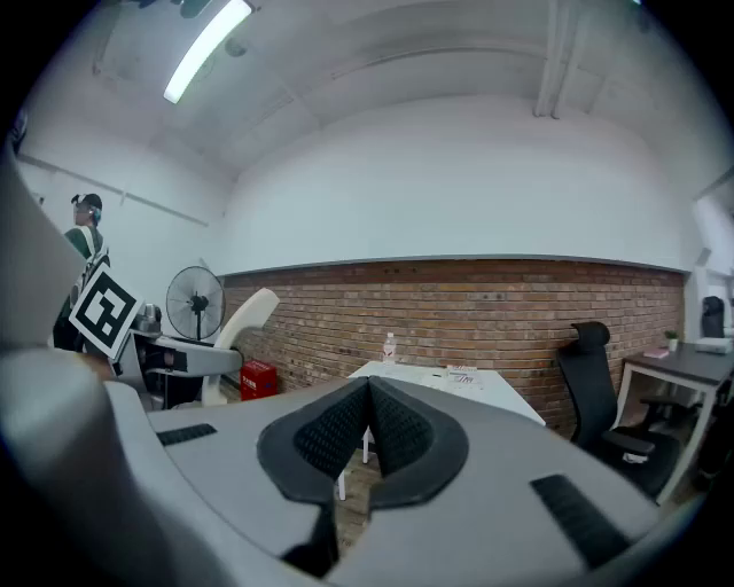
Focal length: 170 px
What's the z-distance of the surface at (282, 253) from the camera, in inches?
55.5 in from the camera.

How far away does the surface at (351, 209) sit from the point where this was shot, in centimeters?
Maybe 119.8 cm.

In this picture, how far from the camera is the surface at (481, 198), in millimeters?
883 mm from the camera.

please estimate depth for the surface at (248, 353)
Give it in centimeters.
166.4 cm, roughly.

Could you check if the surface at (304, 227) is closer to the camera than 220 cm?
Yes.

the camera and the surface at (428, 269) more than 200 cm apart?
No.

